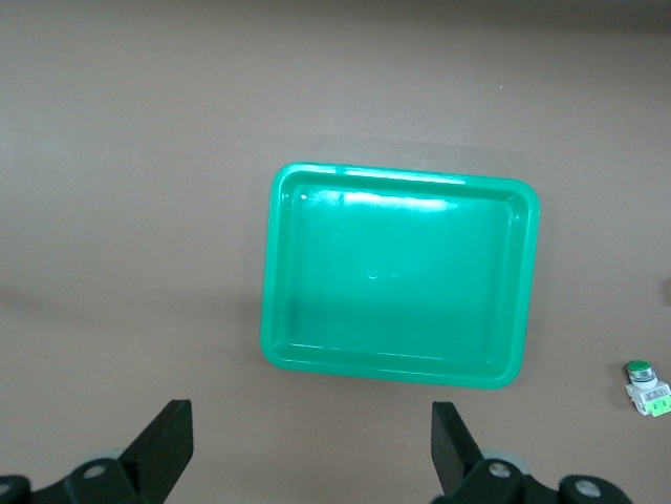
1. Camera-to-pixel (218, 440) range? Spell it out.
Five hundred sixty-one millimetres
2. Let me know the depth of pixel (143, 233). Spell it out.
Five hundred forty-four millimetres
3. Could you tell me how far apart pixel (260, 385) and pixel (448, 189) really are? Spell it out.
Three hundred sixty millimetres
